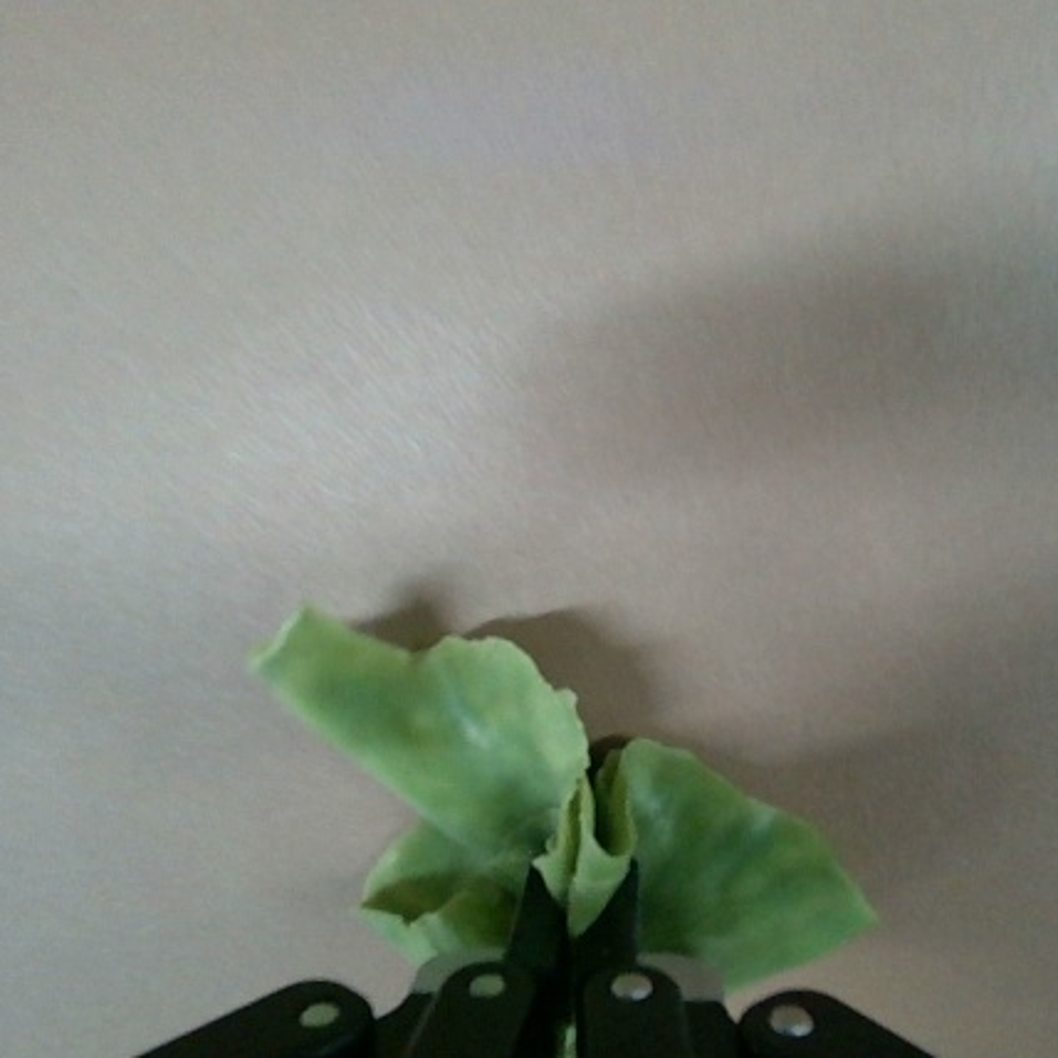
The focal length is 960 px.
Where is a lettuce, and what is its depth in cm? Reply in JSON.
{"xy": [456, 720], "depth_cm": 15.9}
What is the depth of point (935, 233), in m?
0.145
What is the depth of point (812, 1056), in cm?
10.3
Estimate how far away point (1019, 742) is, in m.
0.159
